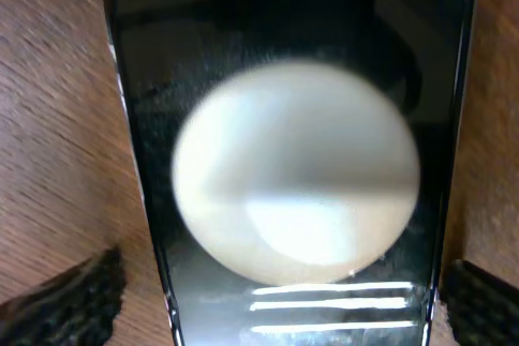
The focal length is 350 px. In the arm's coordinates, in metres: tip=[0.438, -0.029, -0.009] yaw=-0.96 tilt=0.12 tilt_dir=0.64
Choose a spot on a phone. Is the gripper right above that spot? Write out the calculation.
Phone: pixel (209, 18)
Spot straight below the gripper: (286, 276)
Gap right in the image: about -0.017 m
Gap up in the image: about 0.066 m
Image right, in the arm's axes = (cos(yaw), sin(yaw)) = (cos(-0.96), sin(-0.96)) = (0.574, -0.819)
Image up, in the arm's axes = (-sin(yaw), cos(yaw)) = (0.819, 0.574)
Move = gap right * image right + gap up * image up = -0.017 * (0.574, -0.819) + 0.066 * (0.819, 0.574) = (0.044, 0.052) m
Goal = tip + move = (0.438, -0.029) + (0.044, 0.052) = (0.482, 0.023) m
Distance to move = sqrt(0.044^2 + 0.052^2) = 0.068 m
Lined up (within 0.02 m)? 0.068 >= 0.02, so no
